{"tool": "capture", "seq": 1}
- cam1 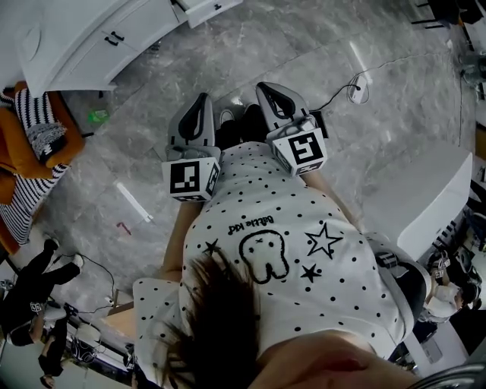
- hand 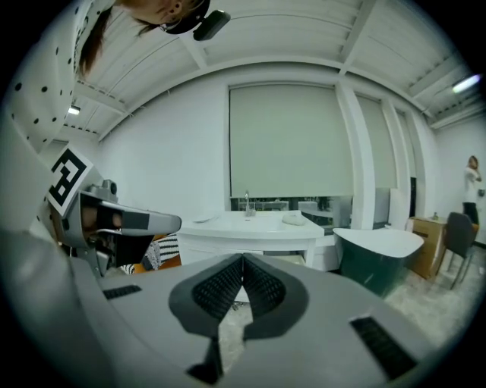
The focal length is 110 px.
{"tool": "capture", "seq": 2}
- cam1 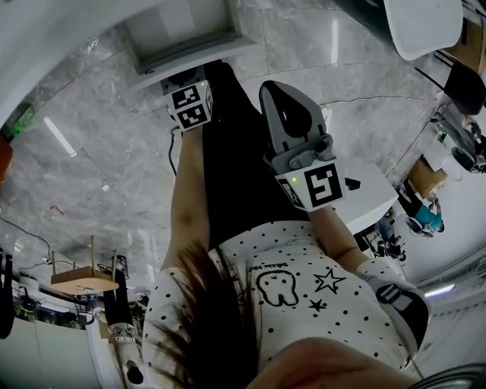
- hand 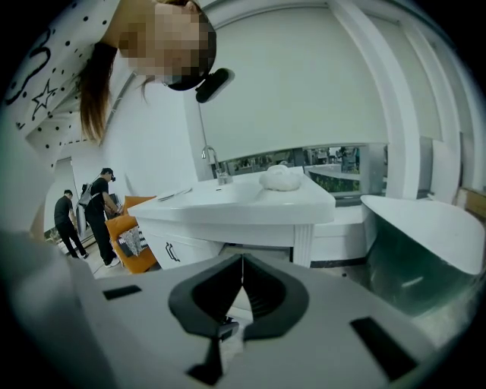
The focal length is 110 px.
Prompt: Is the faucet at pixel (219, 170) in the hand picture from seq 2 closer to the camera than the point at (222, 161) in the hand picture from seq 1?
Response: yep

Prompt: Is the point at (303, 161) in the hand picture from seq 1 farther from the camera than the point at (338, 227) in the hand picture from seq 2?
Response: yep

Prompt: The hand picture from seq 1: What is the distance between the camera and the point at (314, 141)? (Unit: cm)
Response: roughly 117.5 cm

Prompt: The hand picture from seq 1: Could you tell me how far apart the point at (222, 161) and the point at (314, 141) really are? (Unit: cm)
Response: roughly 108.6 cm

